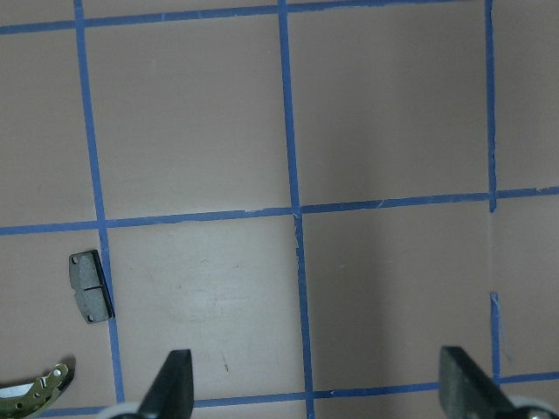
1. i need the depth for the surface at (136, 364)
(Unit: cm) No need to be exact. Digits only.
51
2. Tell me the distance between the camera and the surface at (74, 216). (Unit: cm) No need to be exact. Digits only.
50
3. Does the gap between the lens and the surface at (481, 213) exceed 60 centimetres?
no
4. From this vantage point, how far off is the surface at (122, 192), in cm? No need to be exact. Digits only.
49
5. Work out how far the surface at (249, 67) is from the camera's viewpoint. (Unit: cm) No need to be exact. Digits only.
48
6. Distance of the surface at (366, 89) from the lens, in cm? No need to be exact. Digits only.
49
7. The surface at (163, 196) is how far from the camera, in cm? No need to be exact. Digits only.
49
